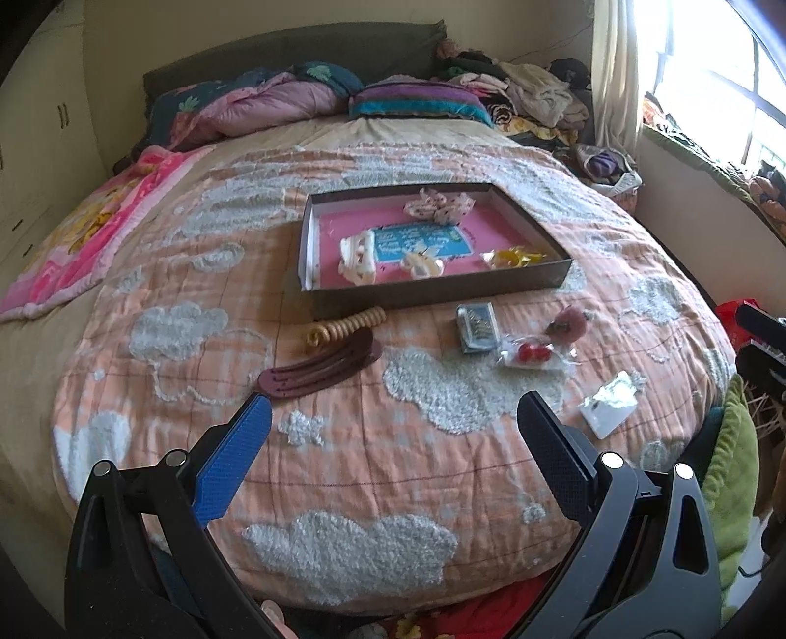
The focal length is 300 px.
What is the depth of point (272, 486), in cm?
18.3
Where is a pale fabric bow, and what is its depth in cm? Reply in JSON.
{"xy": [438, 205], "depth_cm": 41.6}
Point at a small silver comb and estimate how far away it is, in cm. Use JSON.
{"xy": [476, 327], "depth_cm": 26.3}
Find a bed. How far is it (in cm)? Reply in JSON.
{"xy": [344, 471], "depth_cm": 19.4}
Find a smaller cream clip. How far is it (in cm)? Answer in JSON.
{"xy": [422, 262], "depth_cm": 31.1}
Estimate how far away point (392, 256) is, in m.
0.356
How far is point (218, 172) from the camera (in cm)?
62.2
